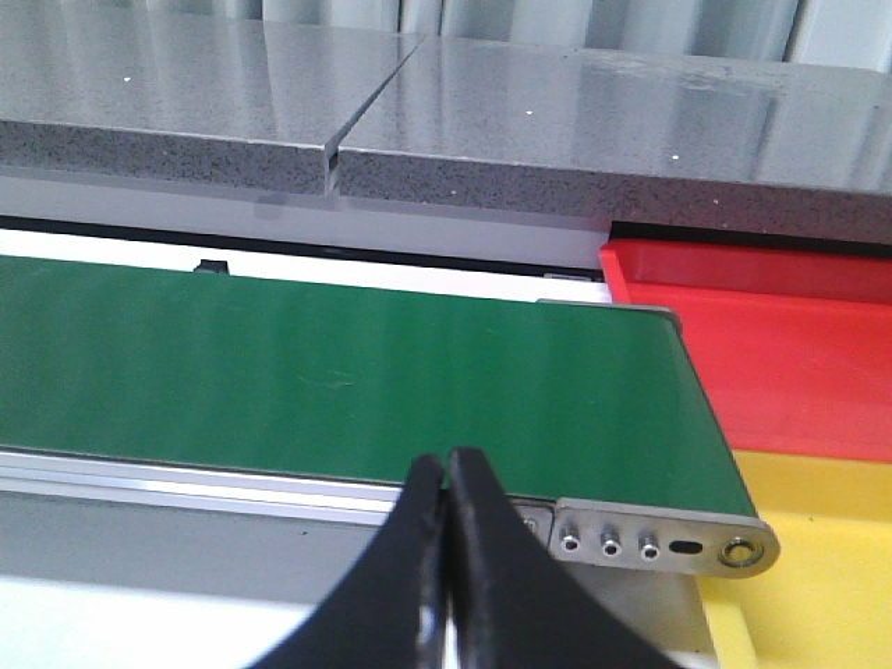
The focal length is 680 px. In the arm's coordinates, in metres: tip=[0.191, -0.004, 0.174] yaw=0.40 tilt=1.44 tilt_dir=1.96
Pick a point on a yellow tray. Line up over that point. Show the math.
Yellow tray: pixel (818, 609)
Spot straight below the gripper: below the picture
Gap right in the picture ≈ 0.165 m
Gap up in the picture ≈ 0.116 m
Picture right, in the arm's axes = (cos(yaw), sin(yaw)) = (cos(0.40), sin(0.40)) = (0.921, 0.389)
Picture up, in the arm's axes = (-sin(yaw), cos(yaw)) = (-0.389, 0.921)
Move = gap right × picture right + gap up × picture up = 0.165 × (0.921, 0.389) + 0.116 × (-0.389, 0.921) = (0.107, 0.171) m
New position = tip + move = (0.191, -0.004) + (0.107, 0.171) = (0.298, 0.167) m
Length of the move = √(0.107² + 0.171²) = 0.202 m
Lined up already (within 0.02 m)? 0.202 ≥ 0.02, so no
